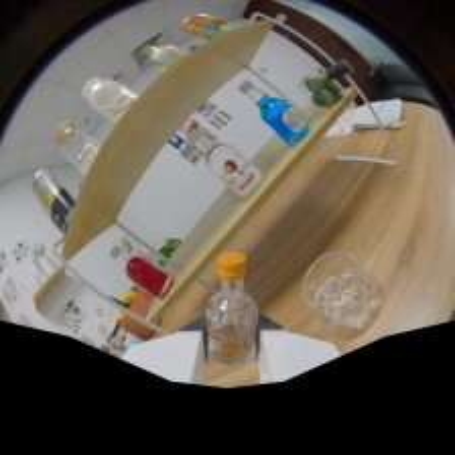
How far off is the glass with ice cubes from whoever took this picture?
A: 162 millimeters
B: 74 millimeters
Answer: A
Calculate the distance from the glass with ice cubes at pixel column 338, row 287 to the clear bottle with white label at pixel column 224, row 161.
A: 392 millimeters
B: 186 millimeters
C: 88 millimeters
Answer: B
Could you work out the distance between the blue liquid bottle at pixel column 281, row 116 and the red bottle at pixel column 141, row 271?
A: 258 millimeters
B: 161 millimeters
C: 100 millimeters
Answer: A
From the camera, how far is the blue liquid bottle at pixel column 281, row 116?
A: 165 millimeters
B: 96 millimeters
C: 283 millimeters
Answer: A
